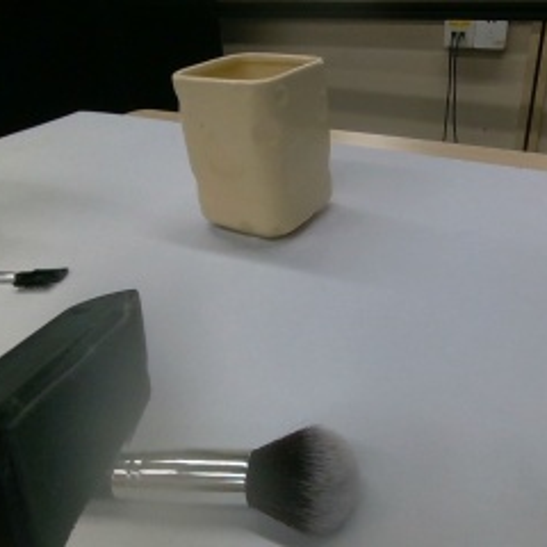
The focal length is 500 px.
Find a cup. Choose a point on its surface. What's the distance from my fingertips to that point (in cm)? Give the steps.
Where the fingertips would meet: pixel (380, 301), depth: about 11.2 cm
Cup: pixel (254, 142), depth: about 30.5 cm
Forward = object depth - fingertip depth = 30.5 - 11.2 = 19.3 cm
Right of the fingertips: about -6.2 cm
Down from the fingertips: about -8.6 cm
Distance = sqrt(forward^2 + right^2 + down^2) = sqrt(19.3^2 + (-6.2)^2 + (-8.6)^2) = 22.0 cm
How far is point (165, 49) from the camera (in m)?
1.27
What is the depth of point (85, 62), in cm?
111.2
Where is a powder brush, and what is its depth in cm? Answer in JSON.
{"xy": [299, 479], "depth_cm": 16.5}
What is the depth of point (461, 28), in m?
1.39
